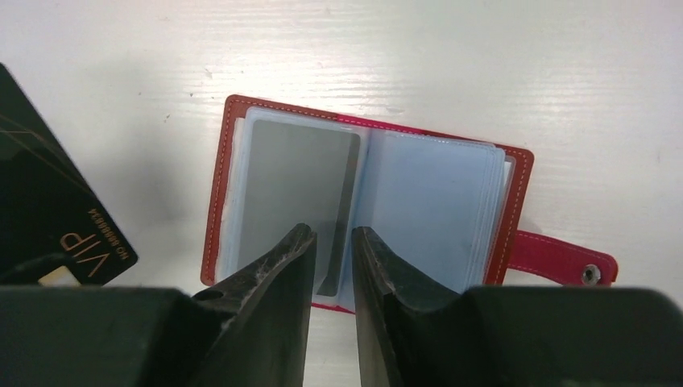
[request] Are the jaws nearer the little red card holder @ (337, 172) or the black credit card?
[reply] The closer one is the little red card holder.
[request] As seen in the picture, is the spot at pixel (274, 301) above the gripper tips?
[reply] No.
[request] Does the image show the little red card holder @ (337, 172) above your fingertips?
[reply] Yes.
